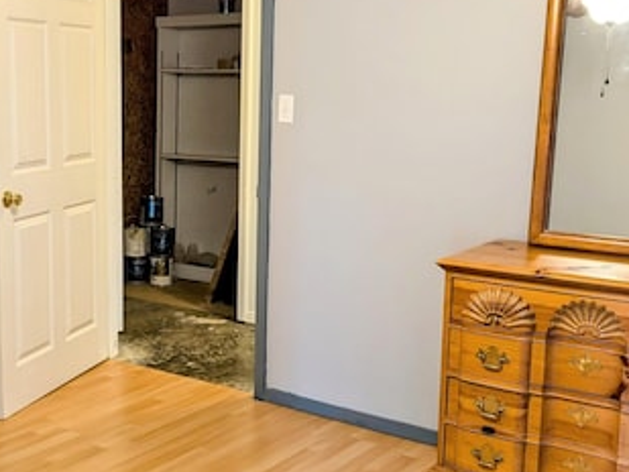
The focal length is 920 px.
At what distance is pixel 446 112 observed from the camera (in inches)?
131

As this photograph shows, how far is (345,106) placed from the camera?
3.54 m

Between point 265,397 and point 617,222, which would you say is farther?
point 265,397

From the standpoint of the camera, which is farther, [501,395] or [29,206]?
[29,206]

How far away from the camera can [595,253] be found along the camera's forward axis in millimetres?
3053

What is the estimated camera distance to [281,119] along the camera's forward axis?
145 inches

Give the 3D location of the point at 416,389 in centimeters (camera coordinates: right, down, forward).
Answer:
(37, 57, 351)

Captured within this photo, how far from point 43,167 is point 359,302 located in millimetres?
1372

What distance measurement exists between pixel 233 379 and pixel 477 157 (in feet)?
5.13

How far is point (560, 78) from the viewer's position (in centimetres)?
312

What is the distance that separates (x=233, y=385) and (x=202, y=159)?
231cm

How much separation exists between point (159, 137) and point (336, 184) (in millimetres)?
2916

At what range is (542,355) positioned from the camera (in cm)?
274

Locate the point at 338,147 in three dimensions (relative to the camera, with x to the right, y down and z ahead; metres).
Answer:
(0.09, -0.34, 3.57)

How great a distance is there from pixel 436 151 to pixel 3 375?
6.03 ft

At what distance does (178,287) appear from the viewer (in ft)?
19.5

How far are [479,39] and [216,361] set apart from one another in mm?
2005

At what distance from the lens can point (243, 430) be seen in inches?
140

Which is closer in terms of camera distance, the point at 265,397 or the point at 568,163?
the point at 568,163

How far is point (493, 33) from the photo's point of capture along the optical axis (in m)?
3.23

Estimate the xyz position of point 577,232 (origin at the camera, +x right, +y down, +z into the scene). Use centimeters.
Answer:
(84, -1, 312)
